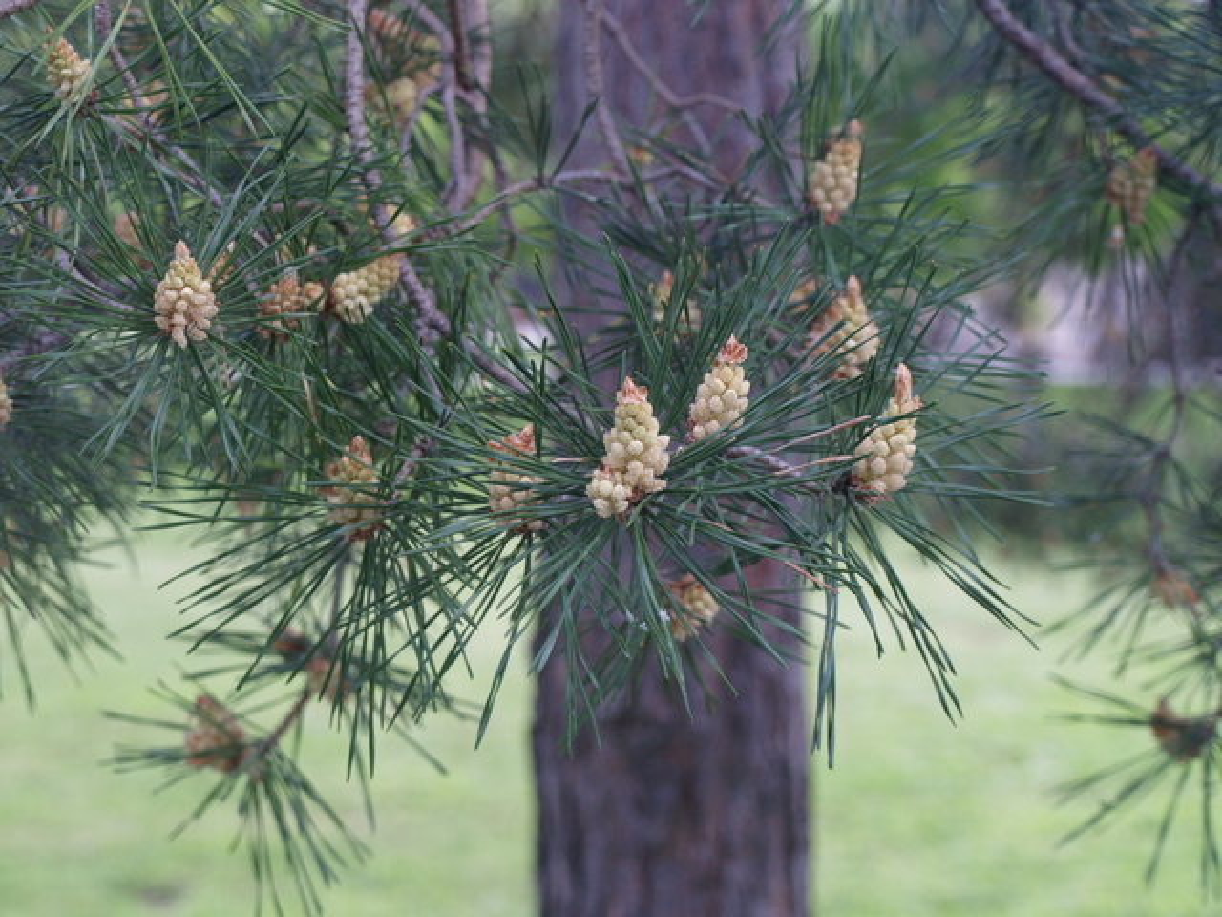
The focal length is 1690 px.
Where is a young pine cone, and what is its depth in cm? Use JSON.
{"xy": [629, 455], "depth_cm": 35.8}
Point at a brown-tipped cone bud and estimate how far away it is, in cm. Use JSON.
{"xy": [890, 444], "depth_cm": 37.4}
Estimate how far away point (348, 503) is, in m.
0.404
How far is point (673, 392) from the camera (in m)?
0.393
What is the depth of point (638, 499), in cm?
36.3
